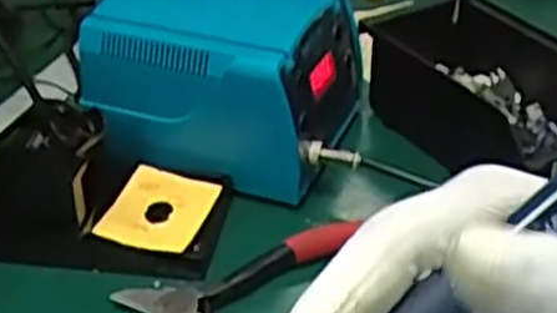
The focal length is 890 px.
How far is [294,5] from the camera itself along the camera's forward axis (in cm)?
56.5

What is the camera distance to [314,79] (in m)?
0.546

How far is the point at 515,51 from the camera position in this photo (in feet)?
2.106

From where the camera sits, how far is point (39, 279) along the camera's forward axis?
0.493 m

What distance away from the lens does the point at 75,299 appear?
47.7 centimetres

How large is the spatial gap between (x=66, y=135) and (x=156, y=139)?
0.076 m

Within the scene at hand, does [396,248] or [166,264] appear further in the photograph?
[166,264]

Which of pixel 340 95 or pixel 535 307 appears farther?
pixel 340 95

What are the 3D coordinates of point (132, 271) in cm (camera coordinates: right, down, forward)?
(-7.9, 6.2, 49.3)

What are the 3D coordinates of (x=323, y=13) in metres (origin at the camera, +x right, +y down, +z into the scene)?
(0.028, -0.091, 0.563)

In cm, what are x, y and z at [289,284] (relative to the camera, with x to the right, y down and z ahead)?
(0.6, 6.9, 48.4)

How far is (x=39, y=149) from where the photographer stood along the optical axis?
0.480 m

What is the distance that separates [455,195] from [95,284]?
0.288 metres

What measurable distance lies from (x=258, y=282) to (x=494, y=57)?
0.275 meters

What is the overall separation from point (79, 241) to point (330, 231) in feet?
0.456

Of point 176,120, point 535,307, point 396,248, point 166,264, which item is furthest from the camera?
point 176,120

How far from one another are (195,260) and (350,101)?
18.7 centimetres

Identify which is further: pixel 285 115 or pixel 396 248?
pixel 285 115

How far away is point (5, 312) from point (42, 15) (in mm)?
381

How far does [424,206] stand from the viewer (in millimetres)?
242

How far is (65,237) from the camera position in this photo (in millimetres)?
500

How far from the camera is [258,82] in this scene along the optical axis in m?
0.495

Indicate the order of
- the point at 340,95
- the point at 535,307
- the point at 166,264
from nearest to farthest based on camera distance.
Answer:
the point at 535,307, the point at 166,264, the point at 340,95
